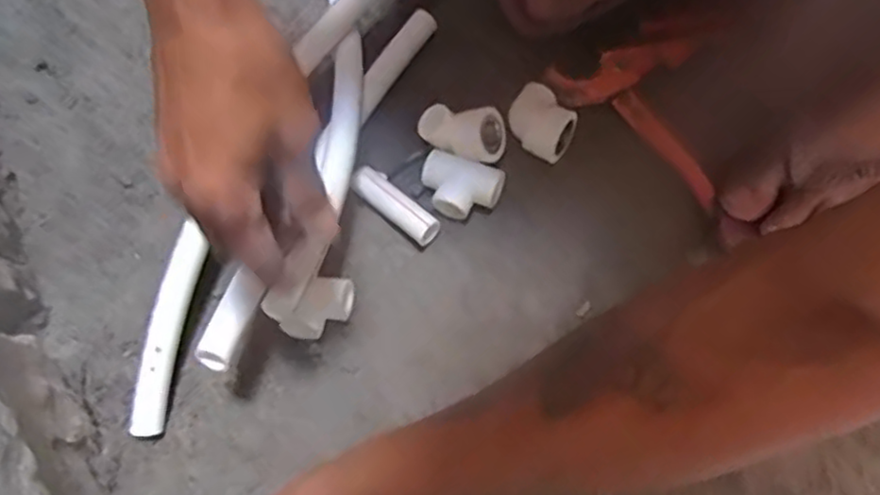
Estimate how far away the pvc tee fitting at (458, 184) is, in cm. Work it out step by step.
Edges: (421, 175), (498, 201)
True size: about 5.7 cm
Apparent size = sqrt((498 - 421)^2 + (201 - 175)^2) = 81 px
Focal length: about 700 px
Distance = focal length * true size / apparent size = 700 * 5.7 / 81 = 49.3 cm
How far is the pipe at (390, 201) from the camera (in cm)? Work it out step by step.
Edges: (355, 171), (434, 238)
True size: about 7.4 cm
Apparent size = sqrt((434 - 355)^2 + (238 - 171)^2) = 104 px
Distance = focal length * true size / apparent size = 700 * 7.4 / 104 = 49.8 cm
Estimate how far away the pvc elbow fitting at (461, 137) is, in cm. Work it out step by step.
Edges: (417, 131), (506, 136)
True size: about 6.5 cm
Apparent size = sqrt((506 - 417)^2 + (136 - 131)^2) = 89 px
Distance = focal length * true size / apparent size = 700 * 6.5 / 89 = 51.1 cm
